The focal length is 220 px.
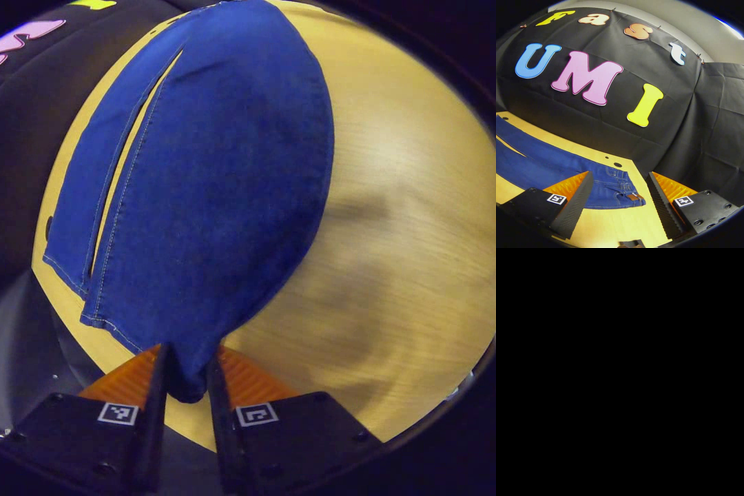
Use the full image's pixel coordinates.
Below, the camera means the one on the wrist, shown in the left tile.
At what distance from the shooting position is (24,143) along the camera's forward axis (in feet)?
0.77

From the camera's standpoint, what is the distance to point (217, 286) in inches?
5.67

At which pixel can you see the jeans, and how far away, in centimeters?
(219, 193), 14.8 centimeters

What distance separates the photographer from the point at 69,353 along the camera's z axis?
34.7 centimetres

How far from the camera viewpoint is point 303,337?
12.4 centimetres

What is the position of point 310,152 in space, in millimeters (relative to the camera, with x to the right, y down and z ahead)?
(43, -67, 126)

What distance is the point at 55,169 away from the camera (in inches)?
13.33

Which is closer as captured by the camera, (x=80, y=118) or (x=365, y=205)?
(x=365, y=205)

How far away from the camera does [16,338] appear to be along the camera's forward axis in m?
0.24

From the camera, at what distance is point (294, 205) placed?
0.420ft

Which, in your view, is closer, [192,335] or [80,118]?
[192,335]

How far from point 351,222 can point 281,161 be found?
6.0cm

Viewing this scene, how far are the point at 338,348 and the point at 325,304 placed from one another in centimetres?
3.4

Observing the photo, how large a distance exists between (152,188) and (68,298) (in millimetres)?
243

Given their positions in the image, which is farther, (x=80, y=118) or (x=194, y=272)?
(x=80, y=118)

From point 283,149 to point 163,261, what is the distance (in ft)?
0.42

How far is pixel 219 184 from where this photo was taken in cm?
14.8

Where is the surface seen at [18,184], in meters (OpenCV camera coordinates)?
(-0.497, -0.175, 0.269)
